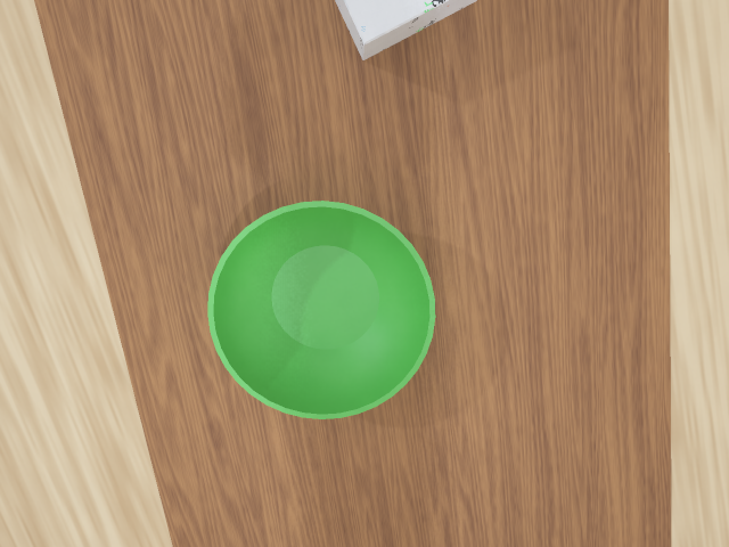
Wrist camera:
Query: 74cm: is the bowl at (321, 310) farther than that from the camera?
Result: no
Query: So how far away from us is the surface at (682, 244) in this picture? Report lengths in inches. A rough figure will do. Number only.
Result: 12
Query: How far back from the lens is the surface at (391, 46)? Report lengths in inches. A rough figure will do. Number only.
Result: 11
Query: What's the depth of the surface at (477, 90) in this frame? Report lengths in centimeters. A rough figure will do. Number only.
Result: 28
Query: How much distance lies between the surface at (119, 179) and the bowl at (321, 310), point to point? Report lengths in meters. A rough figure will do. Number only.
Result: 0.14
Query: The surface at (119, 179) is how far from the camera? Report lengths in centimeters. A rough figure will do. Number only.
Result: 29
